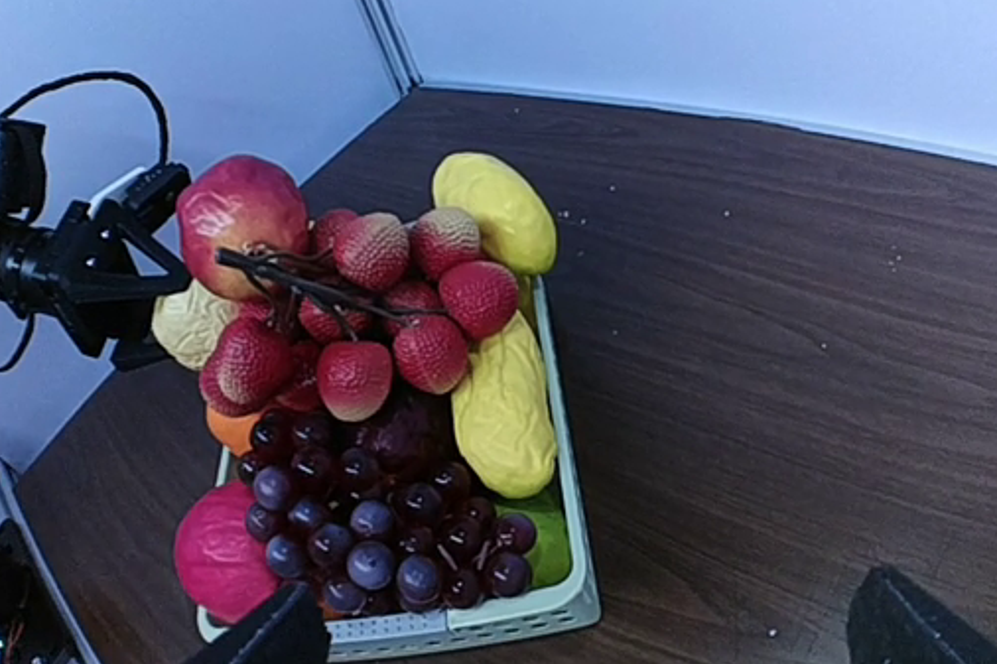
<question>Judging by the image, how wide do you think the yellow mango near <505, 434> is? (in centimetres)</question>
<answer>4.5</answer>
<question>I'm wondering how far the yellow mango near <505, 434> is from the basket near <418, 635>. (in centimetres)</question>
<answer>10.2</answer>
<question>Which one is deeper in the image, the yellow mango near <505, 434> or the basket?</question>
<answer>yellow mango</answer>
